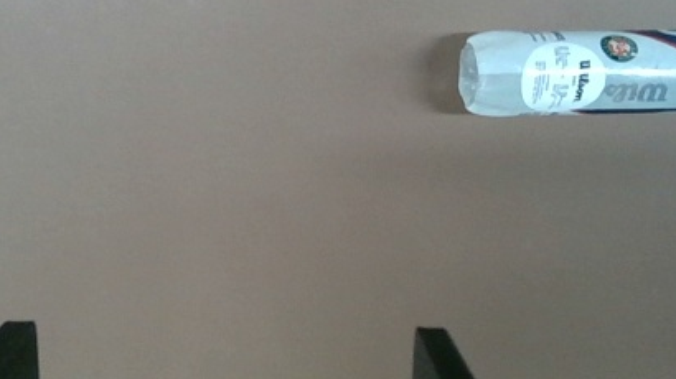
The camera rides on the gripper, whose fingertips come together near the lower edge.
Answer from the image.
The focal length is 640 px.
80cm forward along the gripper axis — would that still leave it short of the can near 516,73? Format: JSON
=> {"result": false}
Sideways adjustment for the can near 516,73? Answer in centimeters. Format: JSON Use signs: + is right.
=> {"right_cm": 21.6}
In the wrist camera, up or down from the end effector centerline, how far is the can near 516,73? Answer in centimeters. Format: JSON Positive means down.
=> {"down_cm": -7.1}
